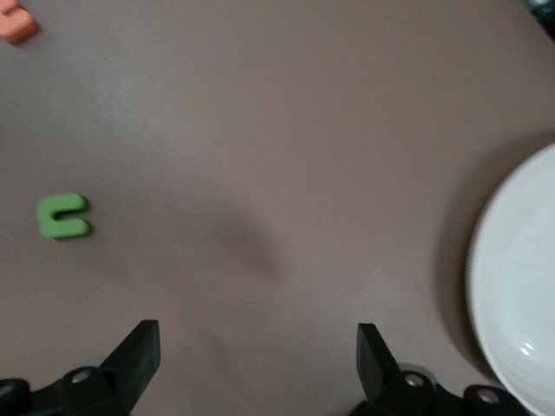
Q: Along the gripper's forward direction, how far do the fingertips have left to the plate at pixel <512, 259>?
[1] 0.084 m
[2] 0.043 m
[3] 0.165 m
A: 1
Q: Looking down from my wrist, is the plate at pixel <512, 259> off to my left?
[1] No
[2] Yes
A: 1
